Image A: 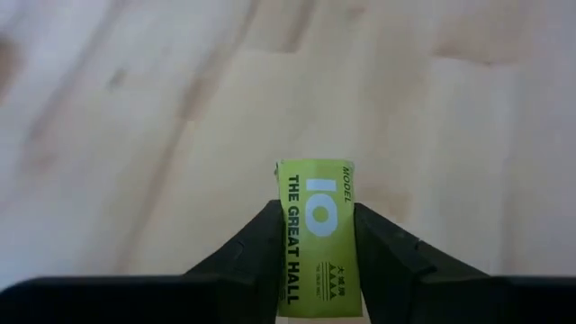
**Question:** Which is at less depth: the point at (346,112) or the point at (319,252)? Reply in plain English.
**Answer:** The point at (319,252) is closer.

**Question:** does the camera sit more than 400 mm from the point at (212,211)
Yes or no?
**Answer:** no

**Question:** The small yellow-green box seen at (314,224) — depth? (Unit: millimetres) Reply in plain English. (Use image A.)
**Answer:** The depth is 93 mm.

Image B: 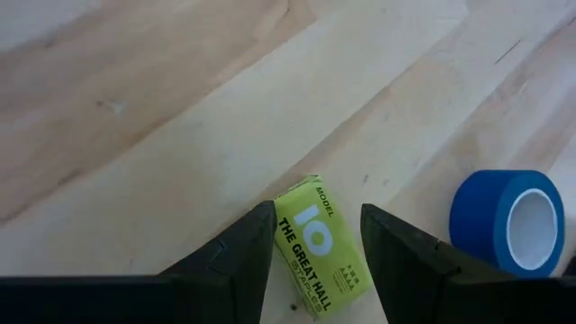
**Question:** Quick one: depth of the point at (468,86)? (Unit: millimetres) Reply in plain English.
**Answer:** Somewhere near 164 mm.

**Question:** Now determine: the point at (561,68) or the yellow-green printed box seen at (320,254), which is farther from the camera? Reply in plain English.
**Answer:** It would be the point at (561,68).

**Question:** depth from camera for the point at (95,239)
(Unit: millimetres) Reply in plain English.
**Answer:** About 94 mm from the camera.

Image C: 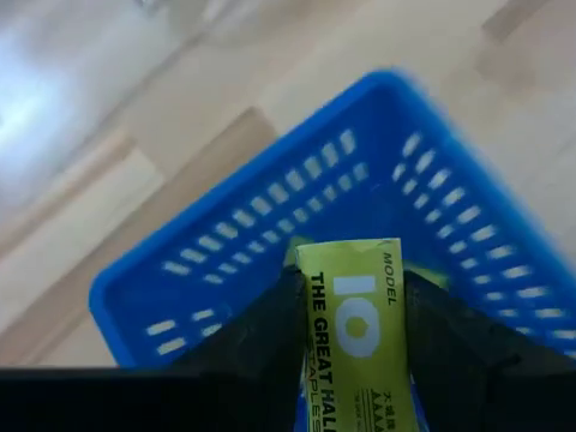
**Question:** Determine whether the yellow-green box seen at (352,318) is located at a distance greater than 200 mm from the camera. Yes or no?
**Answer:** no

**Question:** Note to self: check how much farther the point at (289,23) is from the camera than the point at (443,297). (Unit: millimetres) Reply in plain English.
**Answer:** I'd say 110 mm.

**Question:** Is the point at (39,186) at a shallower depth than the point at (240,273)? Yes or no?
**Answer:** no

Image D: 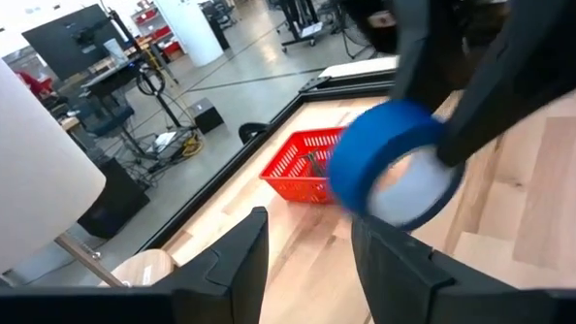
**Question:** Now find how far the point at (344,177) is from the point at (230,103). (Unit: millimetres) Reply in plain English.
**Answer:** Around 3596 mm.

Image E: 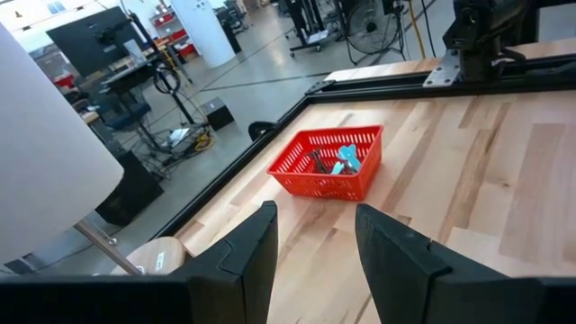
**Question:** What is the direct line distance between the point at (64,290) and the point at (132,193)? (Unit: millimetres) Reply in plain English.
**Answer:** 2538 mm

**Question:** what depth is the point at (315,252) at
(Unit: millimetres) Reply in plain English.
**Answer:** Roughly 356 mm from the viewpoint.

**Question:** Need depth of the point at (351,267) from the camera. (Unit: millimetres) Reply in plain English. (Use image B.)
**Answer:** Estimated at 114 mm.

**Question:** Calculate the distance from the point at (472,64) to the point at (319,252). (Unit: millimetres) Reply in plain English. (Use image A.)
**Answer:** Approximately 157 mm.

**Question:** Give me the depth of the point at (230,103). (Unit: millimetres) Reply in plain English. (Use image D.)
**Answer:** Roughly 3594 mm from the viewpoint.

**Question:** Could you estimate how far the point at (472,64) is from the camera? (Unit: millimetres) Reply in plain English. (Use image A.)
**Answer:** That's 174 mm.

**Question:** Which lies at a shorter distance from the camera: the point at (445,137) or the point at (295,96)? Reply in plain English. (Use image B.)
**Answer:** Should be the point at (295,96).

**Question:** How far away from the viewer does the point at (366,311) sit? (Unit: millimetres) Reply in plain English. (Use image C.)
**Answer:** Around 91 mm.

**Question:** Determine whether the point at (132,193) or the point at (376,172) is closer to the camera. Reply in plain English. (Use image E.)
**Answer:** The point at (376,172).

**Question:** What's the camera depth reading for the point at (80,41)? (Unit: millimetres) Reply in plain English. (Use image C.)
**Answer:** I'd estimate 224 mm.

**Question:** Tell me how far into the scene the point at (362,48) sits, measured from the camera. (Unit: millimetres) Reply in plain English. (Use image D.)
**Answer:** Close to 3300 mm.

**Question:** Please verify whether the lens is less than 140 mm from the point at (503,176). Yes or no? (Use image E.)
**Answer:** no

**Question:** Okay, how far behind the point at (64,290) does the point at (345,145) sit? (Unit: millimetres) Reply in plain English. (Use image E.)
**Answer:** by 425 mm

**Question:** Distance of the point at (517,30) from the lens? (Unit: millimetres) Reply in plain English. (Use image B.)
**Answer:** I'd say 180 mm.

